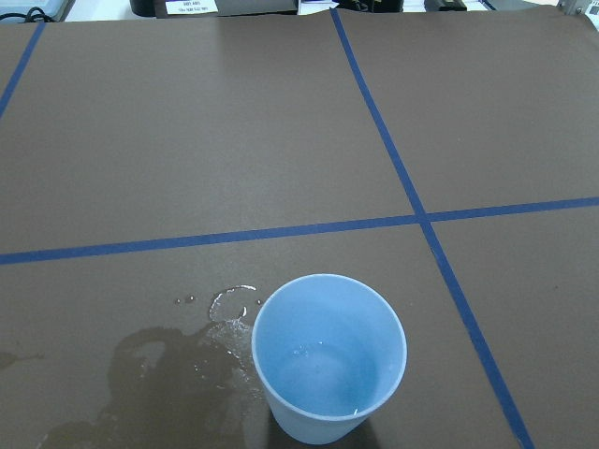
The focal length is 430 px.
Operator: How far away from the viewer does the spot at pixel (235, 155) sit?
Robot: 42.5 centimeters
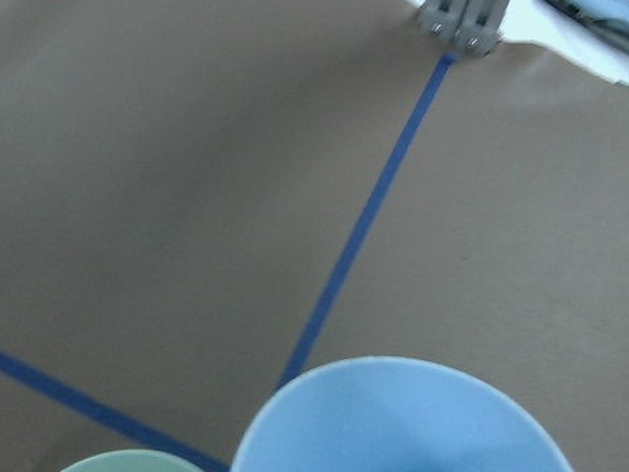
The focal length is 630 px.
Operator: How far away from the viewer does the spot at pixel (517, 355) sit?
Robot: 39.8 centimeters
